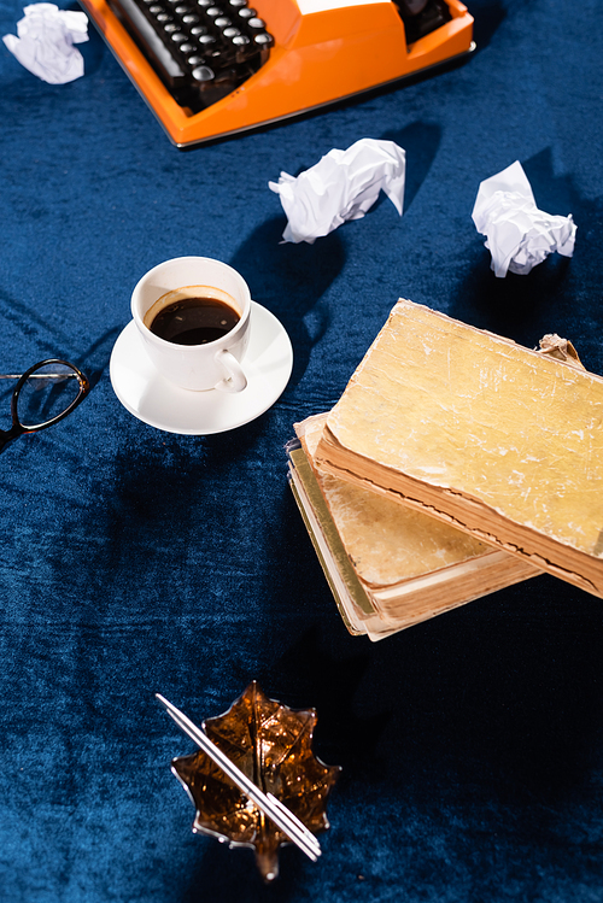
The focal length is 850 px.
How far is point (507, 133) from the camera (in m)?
0.811
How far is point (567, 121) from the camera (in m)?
0.823
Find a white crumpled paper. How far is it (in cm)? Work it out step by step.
Position in the image: (340, 188)
Opposite edges: (287, 216), (405, 154)
Size in pixels = sqrt((405 - 287)^2 + (216 - 154)^2) = 133 px
Real size ≈ 11.4 cm
Distance from the camera = focal length * real size / size in pixels = 850 * 11.4 / 133 = 72.9 cm
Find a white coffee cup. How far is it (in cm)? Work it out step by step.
Position in the image: (210, 353)
Opposite edges: (174, 258), (222, 391)
Size in pixels = sqrt((222 - 174)^2 + (391 - 258)^2) = 141 px
Real size ≈ 10.0 cm
Distance from the camera = focal length * real size / size in pixels = 850 * 10.0 / 141 = 60.3 cm
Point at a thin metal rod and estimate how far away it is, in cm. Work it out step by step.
Position in the image: (249, 786)
Opposite edges: (156, 695), (320, 854)
Size in pixels = sqrt((320 - 156)^2 + (854 - 695)^2) = 228 px
Real size ≈ 12.8 cm
Distance from the camera = focal length * real size / size in pixels = 850 * 12.8 / 228 = 47.7 cm
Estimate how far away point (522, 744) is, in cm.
55.1
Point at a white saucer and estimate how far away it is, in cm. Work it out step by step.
Position in the image: (211, 403)
Opposite edges: (117, 396), (291, 369)
Size in pixels = sqrt((291 - 117)^2 + (396 - 369)^2) = 176 px
Real size ≈ 12.9 cm
Distance from the camera = focal length * real size / size in pixels = 850 * 12.9 / 176 = 62.3 cm
